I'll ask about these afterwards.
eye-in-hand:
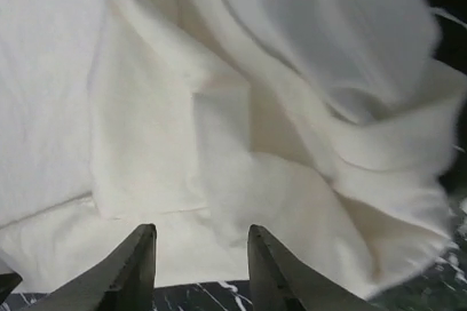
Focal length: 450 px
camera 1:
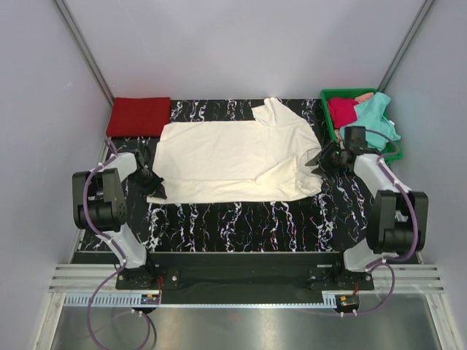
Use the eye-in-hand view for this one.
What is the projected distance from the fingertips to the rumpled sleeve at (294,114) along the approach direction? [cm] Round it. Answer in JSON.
{"value_cm": 8}
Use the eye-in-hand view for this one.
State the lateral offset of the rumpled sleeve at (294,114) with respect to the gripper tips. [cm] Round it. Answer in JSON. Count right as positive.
{"right_cm": 4}
